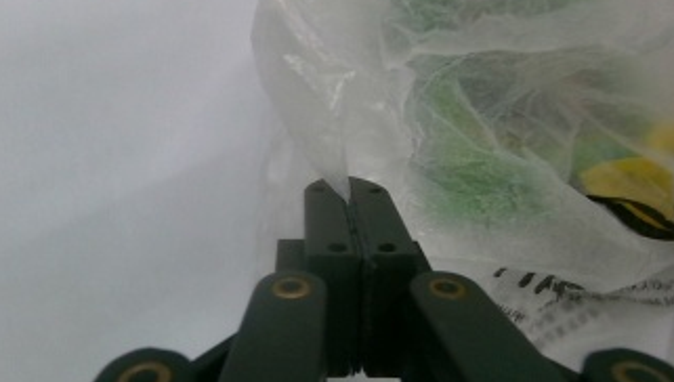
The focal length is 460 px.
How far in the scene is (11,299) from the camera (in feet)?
0.370

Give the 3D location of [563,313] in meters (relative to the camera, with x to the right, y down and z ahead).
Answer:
(0.081, 0.044, 0.171)

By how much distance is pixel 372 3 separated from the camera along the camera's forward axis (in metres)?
0.190

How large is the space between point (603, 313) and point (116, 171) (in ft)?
0.587

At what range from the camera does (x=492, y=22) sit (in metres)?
0.207

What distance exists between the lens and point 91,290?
120mm

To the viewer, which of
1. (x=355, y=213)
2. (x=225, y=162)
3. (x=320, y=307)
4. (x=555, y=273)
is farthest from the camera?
(x=555, y=273)

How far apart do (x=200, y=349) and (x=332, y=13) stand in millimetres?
132

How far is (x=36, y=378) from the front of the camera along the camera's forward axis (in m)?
0.109

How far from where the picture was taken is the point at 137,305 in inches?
4.86

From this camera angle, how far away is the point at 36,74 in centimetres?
13.8

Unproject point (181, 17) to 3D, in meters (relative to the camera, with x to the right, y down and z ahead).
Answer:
(-0.059, -0.065, 0.166)

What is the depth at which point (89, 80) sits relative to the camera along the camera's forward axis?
5.64 inches

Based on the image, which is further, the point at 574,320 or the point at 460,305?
the point at 574,320

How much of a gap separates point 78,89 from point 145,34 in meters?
0.032
